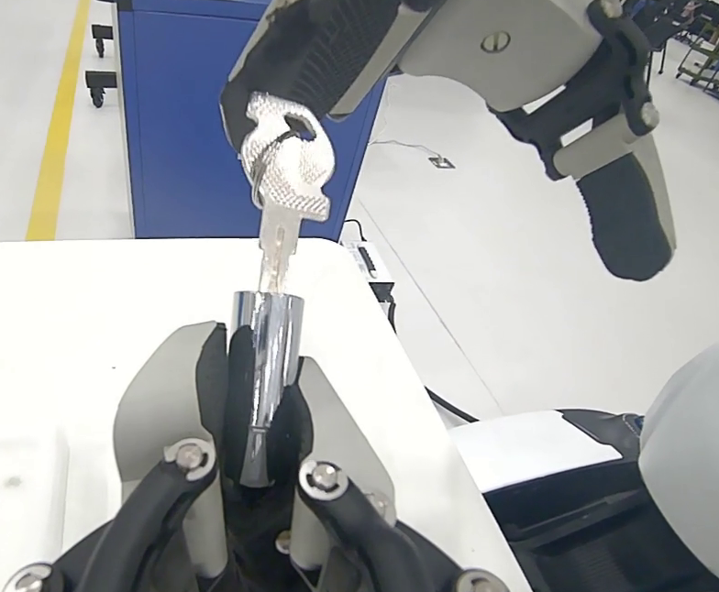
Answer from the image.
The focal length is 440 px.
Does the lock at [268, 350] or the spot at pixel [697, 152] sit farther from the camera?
The spot at pixel [697, 152]
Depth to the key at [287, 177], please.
Around 11.9 centimetres
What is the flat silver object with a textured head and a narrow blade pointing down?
A key
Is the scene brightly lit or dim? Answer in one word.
Bright
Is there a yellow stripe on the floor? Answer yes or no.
Yes
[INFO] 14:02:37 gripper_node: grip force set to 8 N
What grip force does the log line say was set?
8 N
